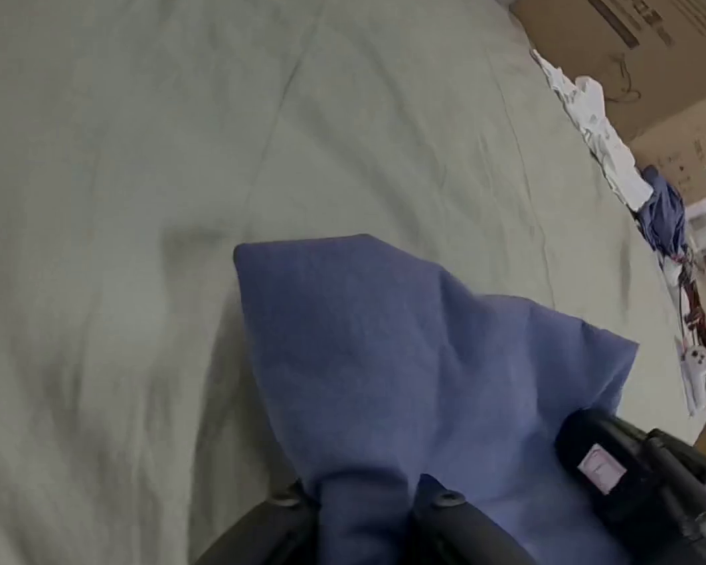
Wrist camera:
Is the separation between pixel <244, 172> and the camera under 30 centimetres? Reply YES or NO. YES
Depth estimate for pixel <519, 291>, please. (in centimetres) around 23.5 centimetres
Camera distance of pixel <165, 325>? (in centimetres) around 11.3 centimetres
Camera-to-pixel <82, 324> range? (in centimetres) around 9.8 centimetres
